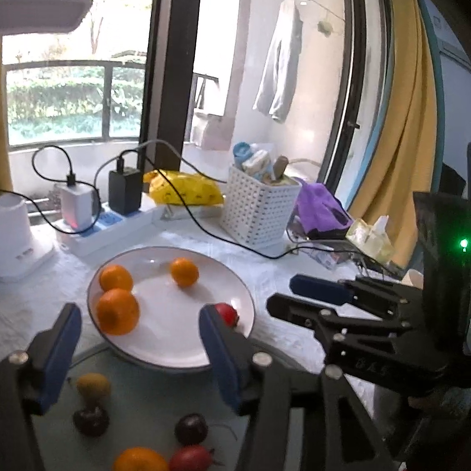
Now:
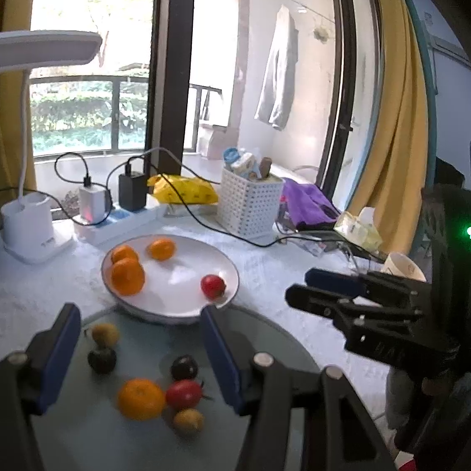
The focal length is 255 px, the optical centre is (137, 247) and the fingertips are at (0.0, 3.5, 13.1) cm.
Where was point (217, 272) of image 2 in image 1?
[228, 298]
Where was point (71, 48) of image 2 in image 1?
[50, 11]
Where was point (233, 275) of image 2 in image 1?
[246, 303]
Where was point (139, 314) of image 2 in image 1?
[134, 361]
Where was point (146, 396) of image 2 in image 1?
[146, 469]
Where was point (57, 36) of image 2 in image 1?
out of view
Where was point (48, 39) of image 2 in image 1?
out of view
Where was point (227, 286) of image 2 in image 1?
[240, 317]
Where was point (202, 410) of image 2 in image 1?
out of view
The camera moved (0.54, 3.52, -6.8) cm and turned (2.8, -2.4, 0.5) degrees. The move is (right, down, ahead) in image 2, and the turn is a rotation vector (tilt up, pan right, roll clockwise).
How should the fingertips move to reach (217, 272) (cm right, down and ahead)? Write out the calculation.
Same point in image 1: (228, 298)
Lens distortion: small
With the camera's turn undone = (228, 298) rotated by (-2.8, 2.4, -0.5) degrees = (242, 311)
Disparity in y = 311 − 272 = 39 px
Pixels from centre = 311 − 247 = 64 px
Depth = (focal length × move down − pixels from centre × move ahead) / disparity = (255 × 3.52 − 64 × (-6.8)) / 39 = (897.6 − (-435.2)) / 39 = 1332.8 / 39 = 34.2 cm
Right of the camera ≈ 11.1 cm
Down from the camera ≈ 3.5 cm
From the fingertips = (right, down, depth) − fingertips = (11.1, 3.5, 34.2) − (0.0, 3.5, 13.1) = (11.1, 0.0, 21.1) cm
Between the fingers? no
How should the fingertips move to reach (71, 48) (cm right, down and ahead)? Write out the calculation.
Same point in image 1: (50, 11)
Lens distortion: too large to triangulate
Estimated depth ≈ 19.7 cm
Right of the camera ≈ -6.8 cm
Down from the camera ≈ -20.5 cm
From the fingertips = (right, down, depth) − fingertips = (-6.8, -20.5, 19.7) − (0.0, 3.5, 13.1) = (-6.8, -24.0, 6.6) cm
Between the fingers? no
